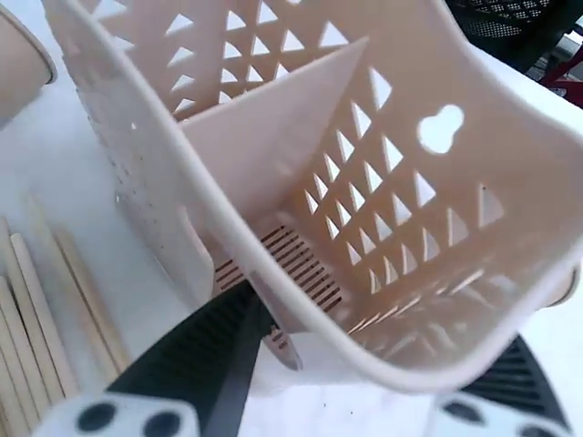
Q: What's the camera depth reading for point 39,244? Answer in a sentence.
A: Relative to the camera, point 39,244 sits at a depth of 20.1 cm.
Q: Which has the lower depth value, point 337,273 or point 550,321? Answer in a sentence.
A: Comparing point 337,273 with point 550,321, the nearer to the camera is point 337,273.
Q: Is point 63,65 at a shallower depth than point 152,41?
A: no
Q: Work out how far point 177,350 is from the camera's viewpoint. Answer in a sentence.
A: The camera is separated from point 177,350 by 9.5 cm.
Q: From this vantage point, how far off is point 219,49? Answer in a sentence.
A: The distance from the camera to point 219,49 is 19.0 cm.
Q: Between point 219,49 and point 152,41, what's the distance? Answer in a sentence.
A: Between point 219,49 and point 152,41, the distance is 3.5 cm.
